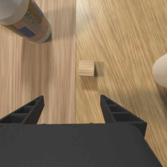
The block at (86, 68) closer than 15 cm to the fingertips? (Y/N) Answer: Y
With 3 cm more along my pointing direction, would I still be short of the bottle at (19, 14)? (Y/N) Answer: Y
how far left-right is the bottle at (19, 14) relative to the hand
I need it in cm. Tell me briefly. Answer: Close to 7.2 cm left.
